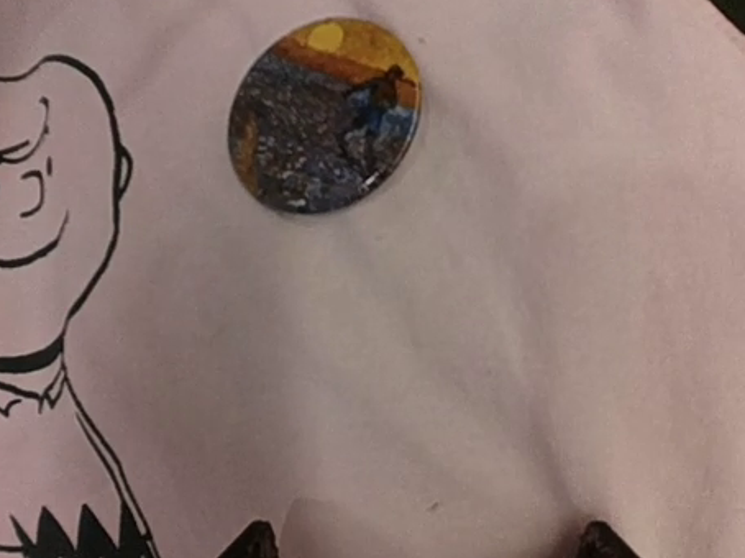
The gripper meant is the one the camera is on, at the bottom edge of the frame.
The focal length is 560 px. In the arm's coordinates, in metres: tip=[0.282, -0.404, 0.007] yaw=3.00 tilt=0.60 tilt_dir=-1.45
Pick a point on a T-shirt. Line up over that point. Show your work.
T-shirt: pixel (634, 297)
Going straight down, the gripper lands at: (432, 546)
Gap right in the image ≈ 0.037 m
Gap up in the image ≈ 0.048 m
Image right, in the arm's axes = (cos(yaw), sin(yaw)) = (cos(3.00), sin(3.00)) = (-0.990, 0.141)
Image up, in the arm's axes = (-sin(yaw), cos(yaw)) = (-0.141, -0.990)
Move = gap right · image right + gap up · image up = 0.037 · (-0.990, 0.141) + 0.048 · (-0.141, -0.990) = (-0.043, -0.042) m
Goal = tip + move = (0.282, -0.404) + (-0.043, -0.042) = (0.239, -0.446) m
Length of the move = √((-0.043)² + (-0.042)²) = 0.060 m
Lined up before the move (within 0.02 m)? 0.060 ≥ 0.02, so no
